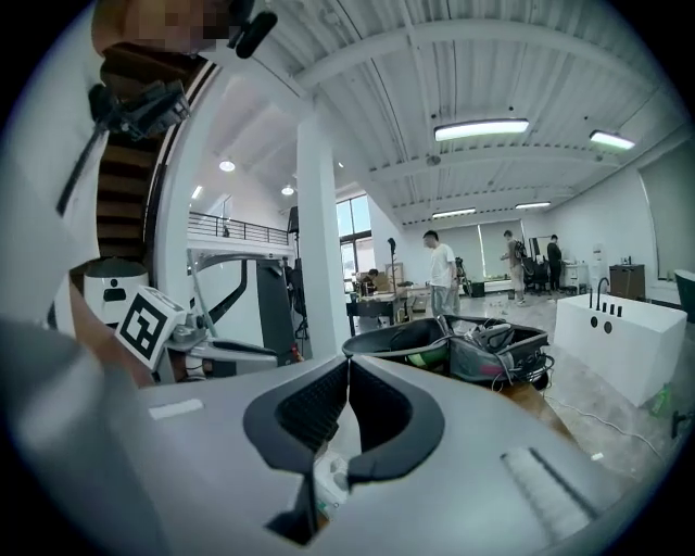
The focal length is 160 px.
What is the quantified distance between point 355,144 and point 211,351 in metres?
2.62

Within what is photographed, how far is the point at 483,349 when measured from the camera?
387mm

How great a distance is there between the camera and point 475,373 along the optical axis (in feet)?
1.20

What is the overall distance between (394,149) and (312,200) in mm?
1876

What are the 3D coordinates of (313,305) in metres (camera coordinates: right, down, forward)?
(-0.264, 0.217, 1.182)

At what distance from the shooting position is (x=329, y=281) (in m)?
1.12

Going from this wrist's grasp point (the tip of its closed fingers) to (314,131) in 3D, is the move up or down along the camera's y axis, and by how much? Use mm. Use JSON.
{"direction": "up", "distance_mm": 1305}

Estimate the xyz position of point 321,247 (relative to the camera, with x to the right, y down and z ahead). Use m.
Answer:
(-0.190, -0.205, 1.128)

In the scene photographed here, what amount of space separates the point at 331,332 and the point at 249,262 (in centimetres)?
77.3

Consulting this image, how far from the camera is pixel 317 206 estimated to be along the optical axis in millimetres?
1134

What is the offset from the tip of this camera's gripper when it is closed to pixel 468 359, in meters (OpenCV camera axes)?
(0.358, 0.194, 0.283)

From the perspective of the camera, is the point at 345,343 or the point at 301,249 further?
the point at 301,249

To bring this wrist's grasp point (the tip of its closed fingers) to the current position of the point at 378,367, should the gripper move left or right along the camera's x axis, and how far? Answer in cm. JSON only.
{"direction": "right", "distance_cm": 2.2}

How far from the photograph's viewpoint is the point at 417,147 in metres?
1.95

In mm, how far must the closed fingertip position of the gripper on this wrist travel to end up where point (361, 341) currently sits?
683

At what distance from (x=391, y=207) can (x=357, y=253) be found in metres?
1.85

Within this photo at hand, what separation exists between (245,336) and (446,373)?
1142mm

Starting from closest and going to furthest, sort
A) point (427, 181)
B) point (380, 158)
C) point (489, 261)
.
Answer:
point (380, 158) → point (427, 181) → point (489, 261)

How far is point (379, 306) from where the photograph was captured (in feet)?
5.02

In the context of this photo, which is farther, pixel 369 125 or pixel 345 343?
pixel 369 125

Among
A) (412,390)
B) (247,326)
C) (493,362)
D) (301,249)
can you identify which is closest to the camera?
(412,390)

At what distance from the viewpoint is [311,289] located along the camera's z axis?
46.64 inches

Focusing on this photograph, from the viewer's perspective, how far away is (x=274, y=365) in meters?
0.17

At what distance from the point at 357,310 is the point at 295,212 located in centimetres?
135.9

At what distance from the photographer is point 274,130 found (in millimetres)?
1883

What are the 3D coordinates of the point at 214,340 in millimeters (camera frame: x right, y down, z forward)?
(-187, 89, 182)
